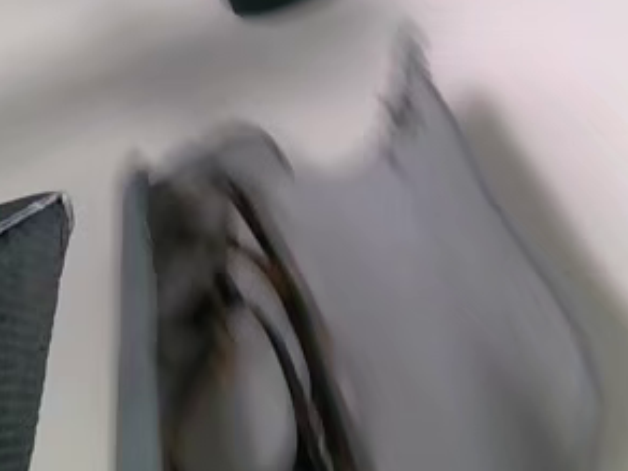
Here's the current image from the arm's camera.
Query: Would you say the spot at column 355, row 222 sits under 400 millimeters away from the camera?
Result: yes
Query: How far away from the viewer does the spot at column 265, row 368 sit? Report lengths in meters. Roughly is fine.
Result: 0.22 meters
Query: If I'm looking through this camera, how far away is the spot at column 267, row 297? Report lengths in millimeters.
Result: 235 millimeters
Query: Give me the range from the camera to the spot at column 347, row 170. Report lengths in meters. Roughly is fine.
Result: 0.27 meters
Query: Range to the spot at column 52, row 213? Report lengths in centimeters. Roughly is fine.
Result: 9 centimeters
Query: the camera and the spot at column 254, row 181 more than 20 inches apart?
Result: no
